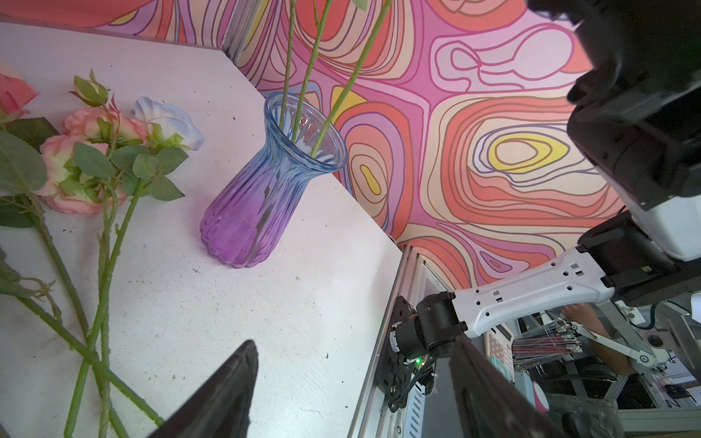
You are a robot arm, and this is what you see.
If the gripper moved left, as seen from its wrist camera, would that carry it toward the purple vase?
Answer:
yes
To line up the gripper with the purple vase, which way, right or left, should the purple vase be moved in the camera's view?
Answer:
right
